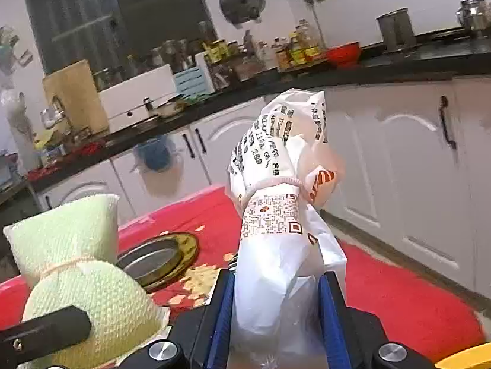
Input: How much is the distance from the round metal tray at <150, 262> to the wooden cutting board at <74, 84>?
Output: Estimated: 1845 mm.
